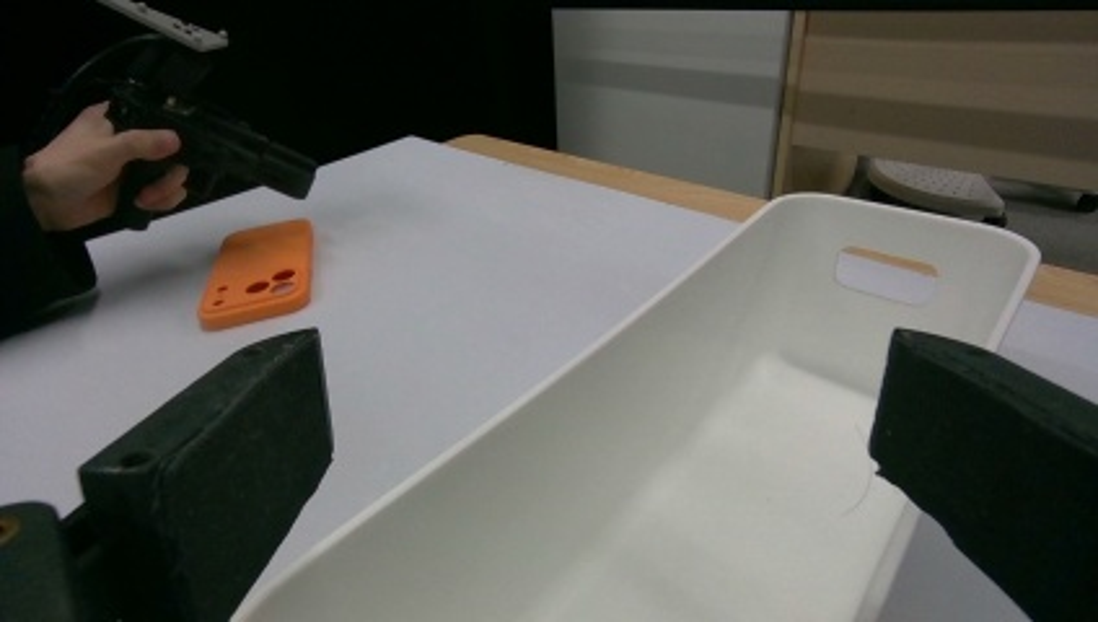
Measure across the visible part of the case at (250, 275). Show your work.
True span ≈ 7.4 cm
Edges: (209, 284), (311, 264)
Apparent span = sqrt((311 - 209)^2 + (284 - 264)^2) = 104 px
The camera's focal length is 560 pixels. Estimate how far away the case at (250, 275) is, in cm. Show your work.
Depth = focal length * true span / apparent span = 560 * 7.4 / 104 = 39.8 cm
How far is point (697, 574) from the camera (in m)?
0.207
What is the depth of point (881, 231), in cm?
24.2
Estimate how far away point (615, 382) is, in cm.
19.3
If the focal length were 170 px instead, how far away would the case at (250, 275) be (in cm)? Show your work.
Depth = focal length * true span / apparent span = 170 * 7.4 / 104 = 12.1 cm
